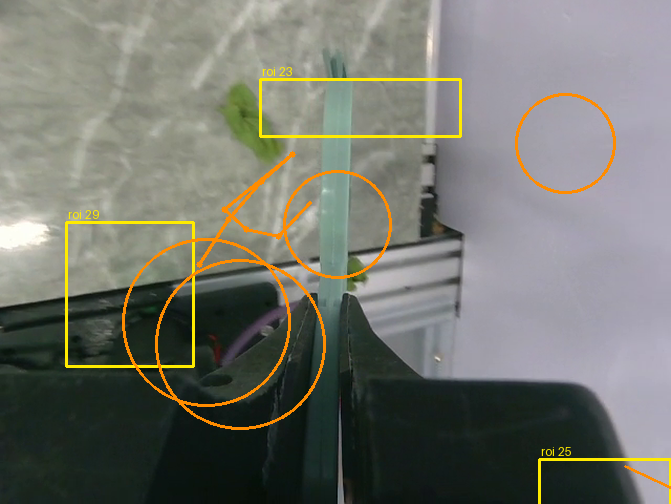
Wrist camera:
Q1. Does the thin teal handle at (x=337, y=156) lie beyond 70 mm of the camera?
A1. yes

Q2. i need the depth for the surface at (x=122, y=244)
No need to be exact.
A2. around 297 mm

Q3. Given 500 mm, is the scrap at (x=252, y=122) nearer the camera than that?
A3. yes

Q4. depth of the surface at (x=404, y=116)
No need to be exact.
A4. around 356 mm

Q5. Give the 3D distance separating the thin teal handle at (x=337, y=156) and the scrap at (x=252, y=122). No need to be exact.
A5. around 192 mm

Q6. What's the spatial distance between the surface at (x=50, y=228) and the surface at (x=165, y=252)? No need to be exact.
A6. around 74 mm

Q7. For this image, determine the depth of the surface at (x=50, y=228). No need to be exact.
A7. around 276 mm

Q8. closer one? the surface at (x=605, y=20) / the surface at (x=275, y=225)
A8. the surface at (x=605, y=20)

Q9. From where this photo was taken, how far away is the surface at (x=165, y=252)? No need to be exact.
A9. around 310 mm

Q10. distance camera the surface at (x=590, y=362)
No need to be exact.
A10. around 308 mm

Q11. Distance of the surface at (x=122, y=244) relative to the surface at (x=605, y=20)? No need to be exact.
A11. around 358 mm

